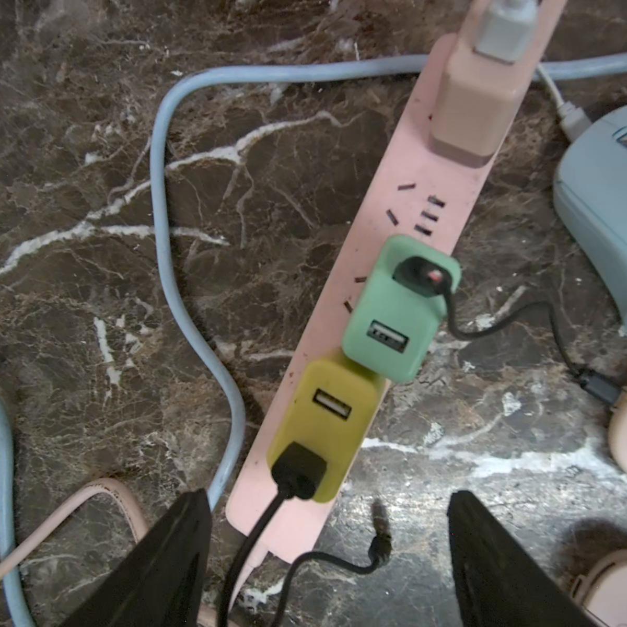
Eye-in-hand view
<question>Which side of the frame should the green adapter be slid toward to align with the gripper?</question>
<answer>Left.</answer>
<question>With the gripper heading straight on, would it miss the yellow charger by more than 0.8 centimeters? Write 1 for yes and 0 for no.</question>
<answer>1</answer>
<question>If the gripper were moved 5 centimeters forward, would its fingertips pass beyond the green adapter? Write 1 for yes and 0 for no.</question>
<answer>1</answer>
